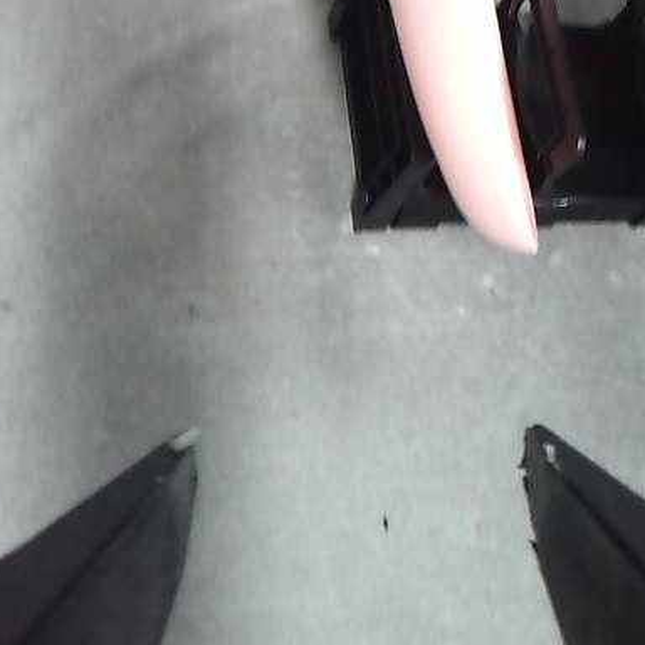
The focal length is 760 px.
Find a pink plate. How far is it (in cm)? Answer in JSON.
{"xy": [450, 52], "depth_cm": 23.4}
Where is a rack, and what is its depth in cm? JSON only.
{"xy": [392, 118], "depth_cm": 31.9}
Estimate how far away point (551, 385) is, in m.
0.368
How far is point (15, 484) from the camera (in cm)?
29.1
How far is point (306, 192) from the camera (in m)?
0.363
